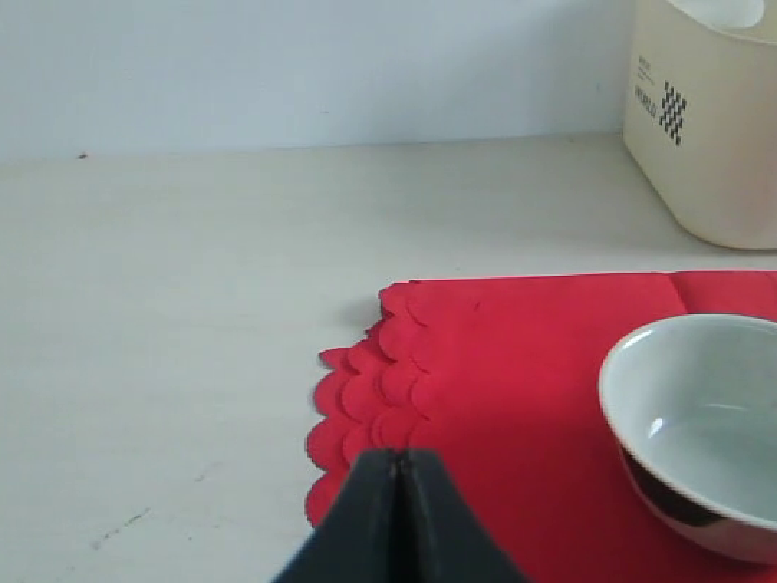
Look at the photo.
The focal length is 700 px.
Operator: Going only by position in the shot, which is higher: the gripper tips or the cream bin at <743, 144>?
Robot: the cream bin at <743, 144>
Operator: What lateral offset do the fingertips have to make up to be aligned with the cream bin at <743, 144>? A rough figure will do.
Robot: right by 0.22 m
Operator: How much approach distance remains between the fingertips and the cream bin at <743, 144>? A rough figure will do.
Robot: 0.36 m
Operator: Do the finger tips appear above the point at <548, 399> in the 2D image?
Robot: no
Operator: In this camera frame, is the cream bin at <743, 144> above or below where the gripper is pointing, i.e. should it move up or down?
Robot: up
